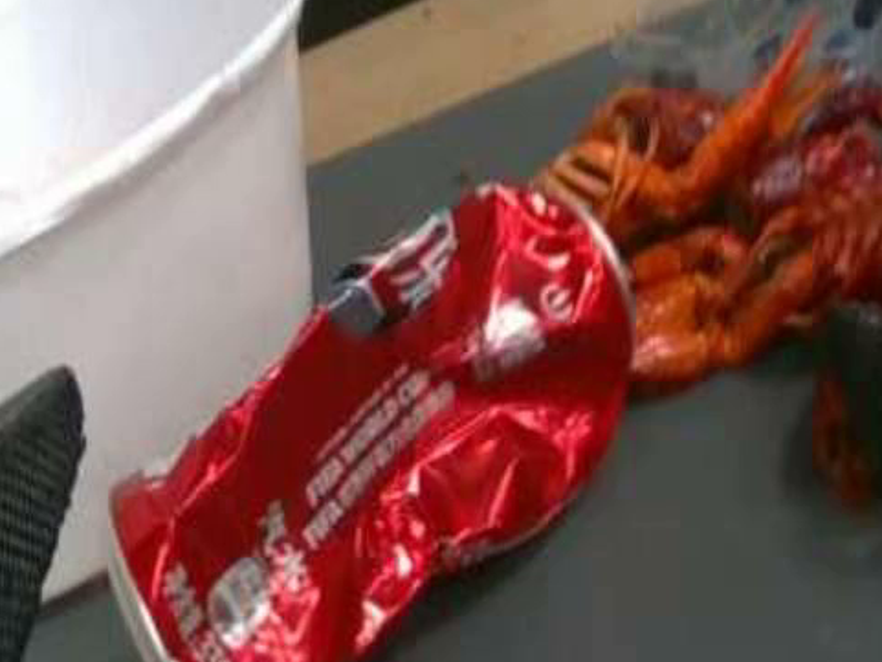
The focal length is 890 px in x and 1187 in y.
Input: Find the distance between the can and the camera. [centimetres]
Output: ~19.2cm
